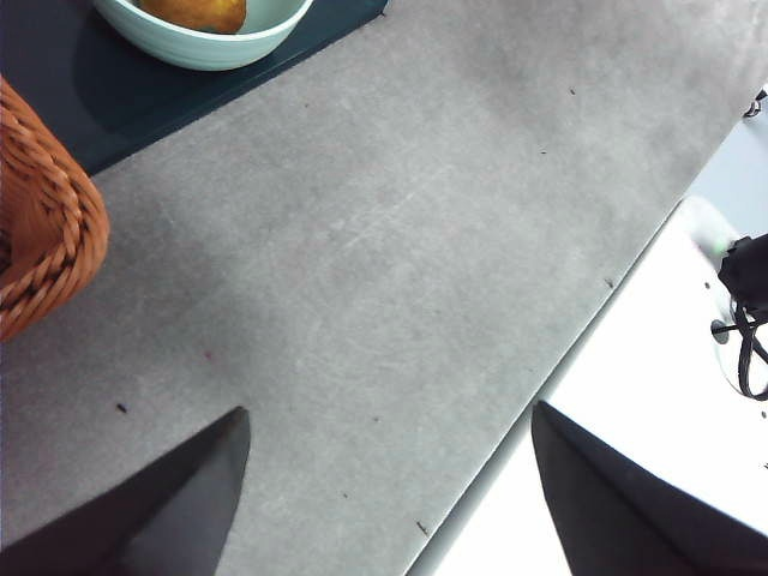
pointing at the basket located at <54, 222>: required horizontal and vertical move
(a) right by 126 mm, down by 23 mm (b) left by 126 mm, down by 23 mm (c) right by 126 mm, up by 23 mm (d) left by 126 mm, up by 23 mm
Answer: d
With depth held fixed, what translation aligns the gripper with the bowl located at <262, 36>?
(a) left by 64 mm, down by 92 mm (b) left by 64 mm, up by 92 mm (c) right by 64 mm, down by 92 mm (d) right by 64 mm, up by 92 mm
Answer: b
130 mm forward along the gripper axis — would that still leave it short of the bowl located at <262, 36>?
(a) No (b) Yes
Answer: b
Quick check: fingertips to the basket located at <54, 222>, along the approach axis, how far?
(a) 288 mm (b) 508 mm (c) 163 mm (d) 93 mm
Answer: d
